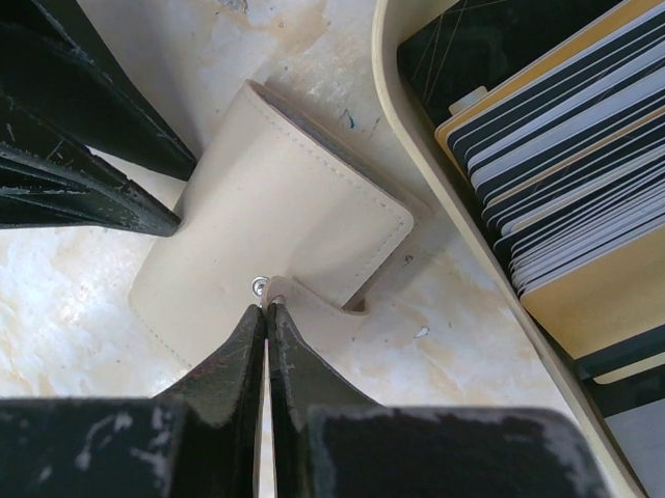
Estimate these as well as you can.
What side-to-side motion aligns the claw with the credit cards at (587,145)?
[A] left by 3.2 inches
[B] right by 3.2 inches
B
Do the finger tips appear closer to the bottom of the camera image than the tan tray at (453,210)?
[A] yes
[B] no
A
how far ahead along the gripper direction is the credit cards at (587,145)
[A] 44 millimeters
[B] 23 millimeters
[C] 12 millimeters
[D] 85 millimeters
C
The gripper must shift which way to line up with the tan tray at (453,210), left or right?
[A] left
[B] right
B
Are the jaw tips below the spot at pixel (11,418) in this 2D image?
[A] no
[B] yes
A
